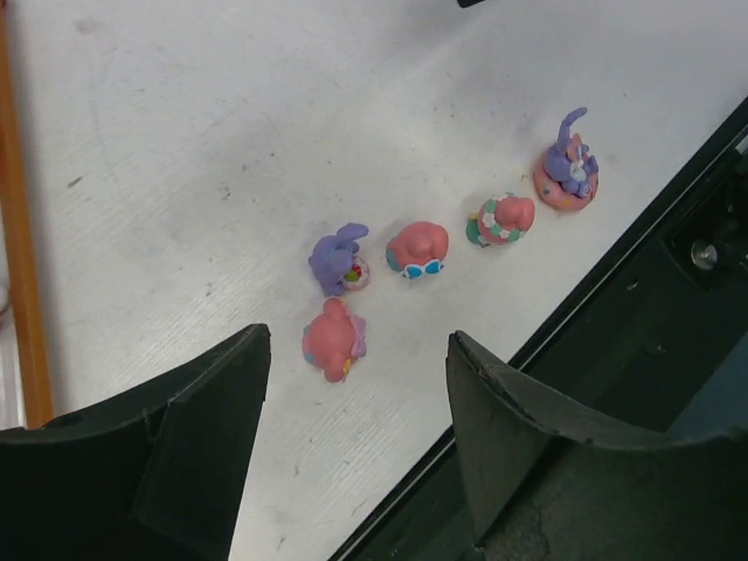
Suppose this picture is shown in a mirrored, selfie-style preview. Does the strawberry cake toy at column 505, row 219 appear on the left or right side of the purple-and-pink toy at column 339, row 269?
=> Left
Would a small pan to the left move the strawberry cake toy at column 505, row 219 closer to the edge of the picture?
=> Yes
